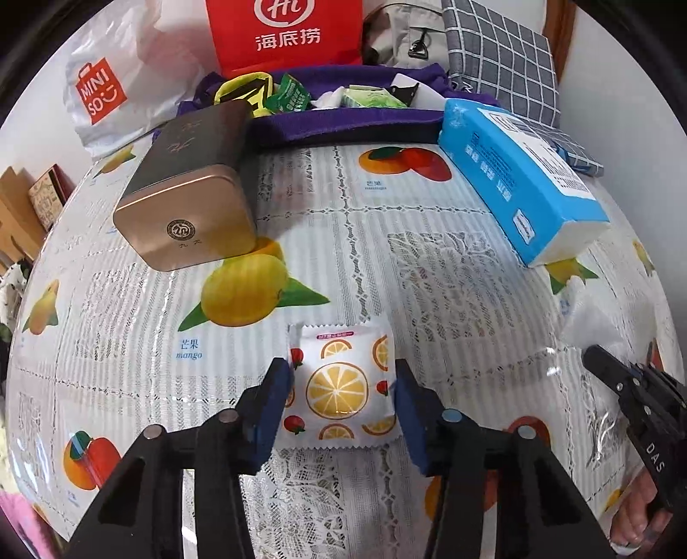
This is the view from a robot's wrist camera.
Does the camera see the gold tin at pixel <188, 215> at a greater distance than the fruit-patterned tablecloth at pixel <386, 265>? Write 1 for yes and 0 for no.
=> 0
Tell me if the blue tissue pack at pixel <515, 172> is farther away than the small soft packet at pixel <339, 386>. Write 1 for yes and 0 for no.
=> 1
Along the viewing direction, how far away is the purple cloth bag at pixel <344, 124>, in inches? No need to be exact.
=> approximately 7 in
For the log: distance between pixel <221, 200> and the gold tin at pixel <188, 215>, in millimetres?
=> approximately 21 mm
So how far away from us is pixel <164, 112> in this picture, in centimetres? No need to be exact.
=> approximately 25 cm
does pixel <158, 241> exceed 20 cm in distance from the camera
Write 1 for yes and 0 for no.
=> 0
